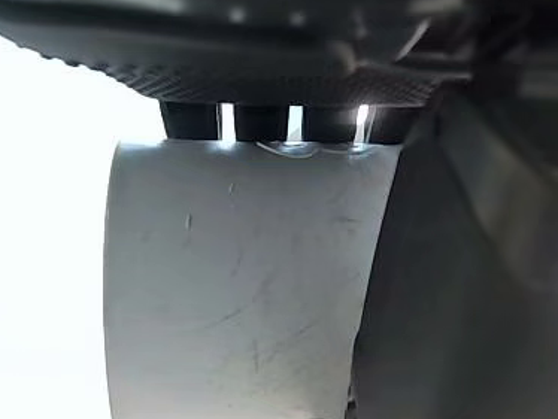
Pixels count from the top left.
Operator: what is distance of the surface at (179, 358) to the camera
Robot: approximately 0.087 meters
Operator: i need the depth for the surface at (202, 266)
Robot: approximately 0.088 meters
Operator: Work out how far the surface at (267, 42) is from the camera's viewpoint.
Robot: approximately 0.052 meters
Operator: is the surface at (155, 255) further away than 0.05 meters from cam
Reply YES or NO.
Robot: YES
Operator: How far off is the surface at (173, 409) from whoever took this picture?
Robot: approximately 0.089 meters
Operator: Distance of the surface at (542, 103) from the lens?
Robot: approximately 0.048 meters
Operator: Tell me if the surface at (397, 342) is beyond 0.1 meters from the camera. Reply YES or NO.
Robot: NO
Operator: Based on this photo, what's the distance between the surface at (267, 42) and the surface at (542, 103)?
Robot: approximately 0.031 meters
